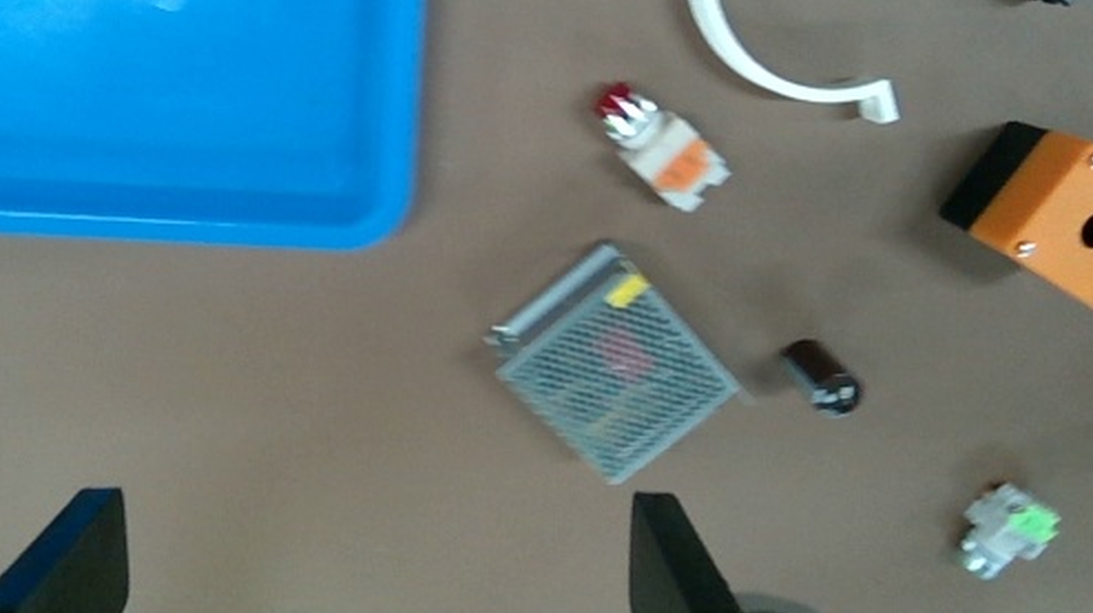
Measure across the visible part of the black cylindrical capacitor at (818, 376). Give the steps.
True size ≈ 5.2 cm
Edges: (788, 346), (851, 408)
Apparent size = √((851 − 788)² + (408 − 346)²) = 88 px
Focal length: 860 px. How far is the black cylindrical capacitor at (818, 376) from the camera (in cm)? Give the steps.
Distance = focal length × true size / apparent size = 860 × 5.2 / 88 = 50.8 cm
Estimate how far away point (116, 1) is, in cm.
46.4
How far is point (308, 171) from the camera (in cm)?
49.8
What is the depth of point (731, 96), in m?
0.497
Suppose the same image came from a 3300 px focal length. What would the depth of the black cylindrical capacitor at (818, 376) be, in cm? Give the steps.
Distance = focal length × true size / apparent size = 3300 × 5.2 / 88 = 195.0 cm
